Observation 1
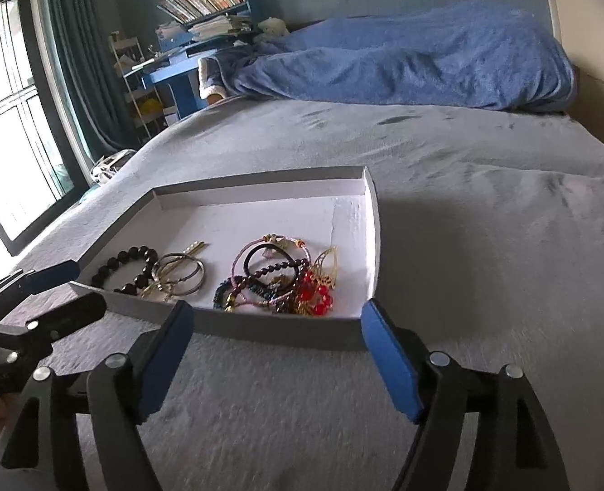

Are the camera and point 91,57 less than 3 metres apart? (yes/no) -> Yes
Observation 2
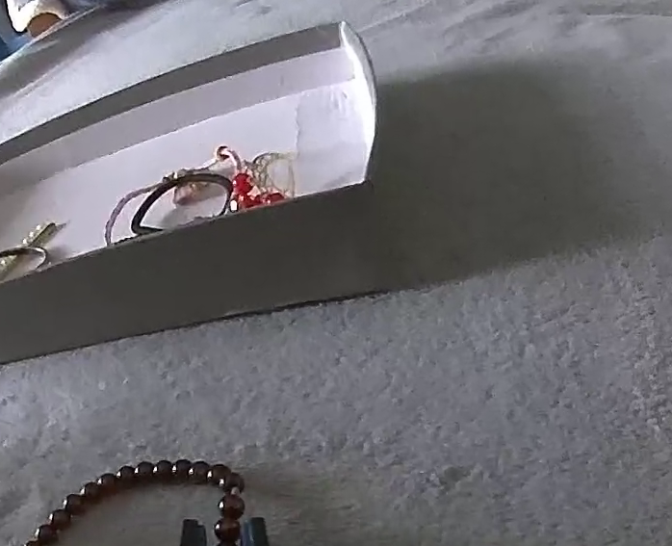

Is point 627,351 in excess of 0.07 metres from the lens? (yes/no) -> Yes
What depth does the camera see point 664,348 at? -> From the viewpoint of this photo, point 664,348 is 0.135 metres away.
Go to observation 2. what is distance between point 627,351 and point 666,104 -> Measured point to point, point 627,351 and point 666,104 are 0.165 metres apart.
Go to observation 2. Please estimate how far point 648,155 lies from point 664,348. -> Straight-line distance, point 648,155 to point 664,348: 0.106 metres.
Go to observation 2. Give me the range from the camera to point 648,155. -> The camera's distance to point 648,155 comes out to 0.209 metres.
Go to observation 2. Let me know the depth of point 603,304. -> The distance from the camera to point 603,304 is 0.153 metres.
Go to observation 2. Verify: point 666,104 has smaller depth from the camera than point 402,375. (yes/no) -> No
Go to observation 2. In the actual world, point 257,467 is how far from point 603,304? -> A straight line from point 257,467 to point 603,304 would be 0.103 metres long.
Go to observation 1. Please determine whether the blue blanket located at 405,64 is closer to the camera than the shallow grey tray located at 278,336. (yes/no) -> No
